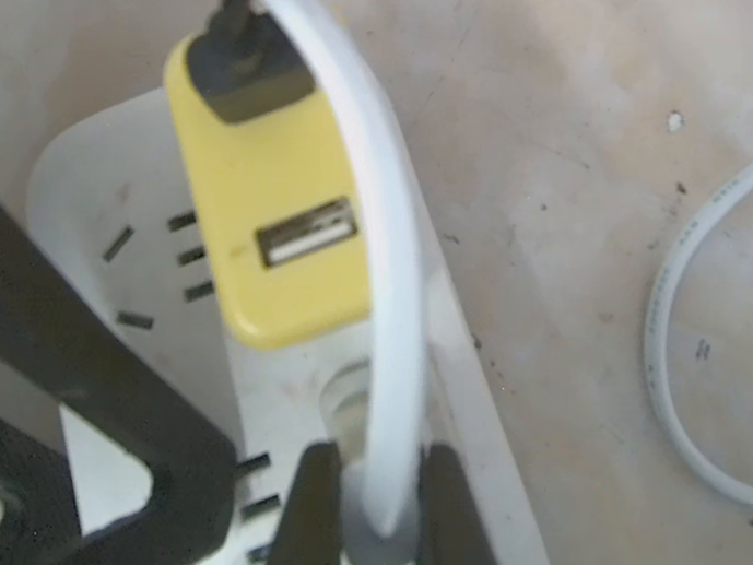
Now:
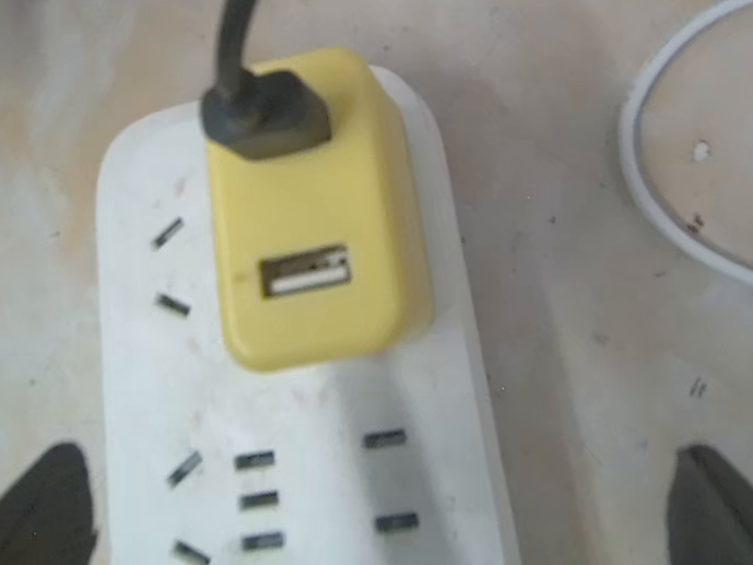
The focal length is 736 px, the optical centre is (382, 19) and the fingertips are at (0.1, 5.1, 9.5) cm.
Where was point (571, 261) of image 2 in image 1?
[566, 245]
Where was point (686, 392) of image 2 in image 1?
[693, 356]
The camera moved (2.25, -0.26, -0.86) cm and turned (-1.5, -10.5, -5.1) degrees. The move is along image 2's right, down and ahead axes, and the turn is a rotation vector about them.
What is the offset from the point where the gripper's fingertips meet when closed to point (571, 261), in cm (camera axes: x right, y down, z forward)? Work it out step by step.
Match in image 1: (566, 245)
Lens distortion: small
With the camera's turn undone = (566, 245) rotated by (1.5, 10.5, 5.1) degrees = (694, 260)
Parallax in x = 694 - 571 = 123 px
Pixels from centre = 694 - 382 = 312 px
Depth = (focal length · move right - pixels from centre · move ahead) / parallax = (736 · 2.25 - 312 · (-0.86)) / 123 = (1656 - (-268.32)) / 123 = 1924.32 / 123 = 15.6 cm
Right of the camera ≈ 4.0 cm
Down from the camera ≈ 4.8 cm
From the fingertips = (right, down, depth) - fingertips = (4.0, 4.8, 15.6) - (0.1, 5.1, 9.5) = (3.9, -0.3, 6.1) cm
Between the fingers? no
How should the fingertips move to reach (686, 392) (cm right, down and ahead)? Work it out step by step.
Match in image 1: (693, 356)
Lens distortion: small
With the camera's turn undone = (693, 356) rotated by (1.5, 10.5, 5.1) degrees = (827, 399)
Parallax in x = 827 - 686 = 141 px
Pixels from centre = 827 - 382 = 445 px
Depth = (focal length · move right - pixels from centre · move ahead) / parallax = (736 · 2.25 - 445 · (-0.86)) / 141 = (1656 - (-382.7)) / 141 = 2038.7 / 141 = 14.5 cm
Right of the camera ≈ 6.0 cm
Down from the camera ≈ 6.9 cm
From the fingertips = (right, down, depth) - fingertips = (6.0, 6.9, 14.5) - (0.1, 5.1, 9.5) = (5.9, 1.8, 5.0) cm
Between the fingers? no
